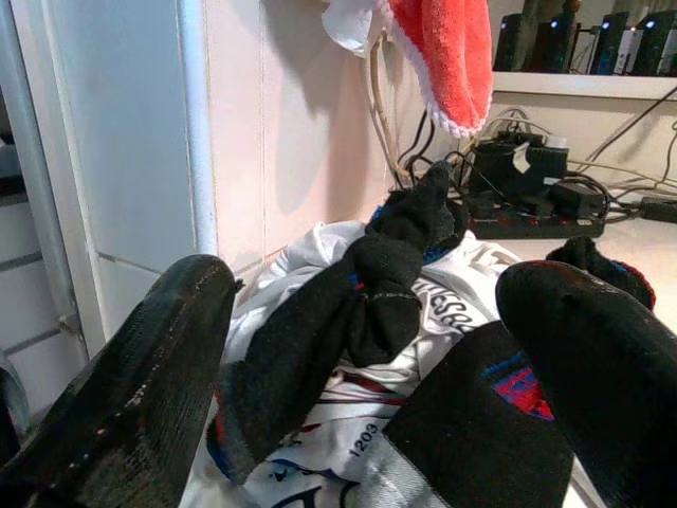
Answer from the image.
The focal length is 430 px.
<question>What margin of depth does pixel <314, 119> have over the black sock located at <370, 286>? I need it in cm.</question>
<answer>19.4 cm</answer>
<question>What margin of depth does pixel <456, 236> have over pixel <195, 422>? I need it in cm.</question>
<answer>18.4 cm</answer>
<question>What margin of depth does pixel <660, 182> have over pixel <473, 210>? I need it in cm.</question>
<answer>12.0 cm</answer>
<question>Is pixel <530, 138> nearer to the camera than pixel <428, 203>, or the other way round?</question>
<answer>Pixel <428, 203></answer>
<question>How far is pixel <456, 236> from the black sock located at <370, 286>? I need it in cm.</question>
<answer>7.4 cm</answer>
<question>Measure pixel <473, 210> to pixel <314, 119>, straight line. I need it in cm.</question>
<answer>32.5 cm</answer>
